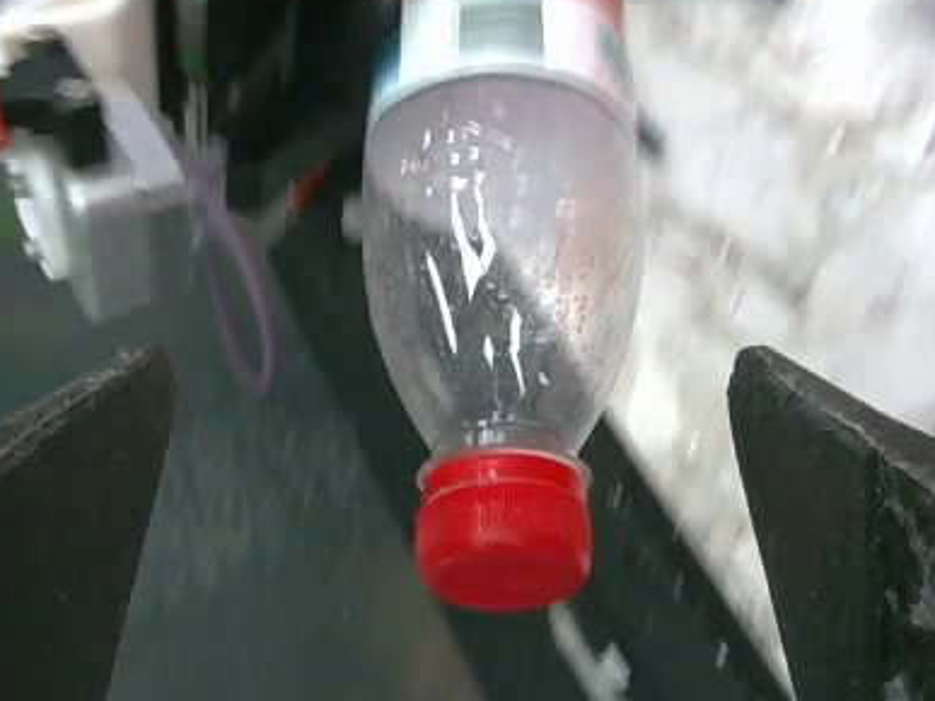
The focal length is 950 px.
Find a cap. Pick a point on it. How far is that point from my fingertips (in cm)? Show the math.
Where the fingertips would meet: at (448, 368), depth ≈ 14.9 cm
Cap: at (450, 467), depth ≈ 18.5 cm
Forward = object depth - fingertip depth = 18.5 - 14.9 = 3.6 cm
Right of the fingertips ≈ -0.1 cm
Down from the fingertips ≈ 2.4 cm
Distance = sqrt(forward^2 + right^2 + down^2) = sqrt(3.6^2 + (-0.1)^2 + 2.4^2) = 4.3 cm
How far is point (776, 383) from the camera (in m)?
0.124
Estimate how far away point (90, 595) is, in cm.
11.8
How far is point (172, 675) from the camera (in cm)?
59.4
